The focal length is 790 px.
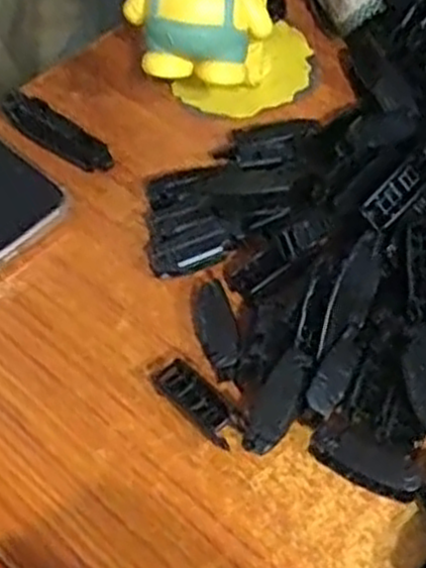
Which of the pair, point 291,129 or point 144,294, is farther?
point 291,129

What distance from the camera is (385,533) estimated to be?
313mm

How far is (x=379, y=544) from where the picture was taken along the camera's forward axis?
310mm

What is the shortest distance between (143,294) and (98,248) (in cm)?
4.2

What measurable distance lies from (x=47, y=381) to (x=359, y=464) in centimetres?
14.9

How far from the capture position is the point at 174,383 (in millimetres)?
353

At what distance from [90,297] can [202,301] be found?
6.2 centimetres

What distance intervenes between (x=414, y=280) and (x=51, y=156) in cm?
23.0

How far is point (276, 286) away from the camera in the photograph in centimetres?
37.6

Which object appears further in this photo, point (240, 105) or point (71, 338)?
point (240, 105)

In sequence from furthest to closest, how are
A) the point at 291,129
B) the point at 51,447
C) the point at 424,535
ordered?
1. the point at 291,129
2. the point at 51,447
3. the point at 424,535

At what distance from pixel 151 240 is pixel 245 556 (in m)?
0.17

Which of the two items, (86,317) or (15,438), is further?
(86,317)

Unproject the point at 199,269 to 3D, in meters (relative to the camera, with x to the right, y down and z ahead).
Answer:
(-0.007, -0.007, 0.401)

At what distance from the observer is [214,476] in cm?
33.7

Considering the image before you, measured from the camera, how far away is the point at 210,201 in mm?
402

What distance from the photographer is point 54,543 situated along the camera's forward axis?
12.89 inches

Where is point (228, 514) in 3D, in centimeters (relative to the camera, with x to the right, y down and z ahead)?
(0.6, 9.7, 32.6)

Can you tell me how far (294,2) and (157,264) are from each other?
23.5 cm

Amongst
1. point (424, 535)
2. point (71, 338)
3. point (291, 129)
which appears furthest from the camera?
point (291, 129)

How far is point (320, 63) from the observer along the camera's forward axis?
492 millimetres

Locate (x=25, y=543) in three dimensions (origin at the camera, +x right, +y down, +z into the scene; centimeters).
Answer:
(-7.7, 10.8, 33.0)

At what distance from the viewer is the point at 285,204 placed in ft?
1.30
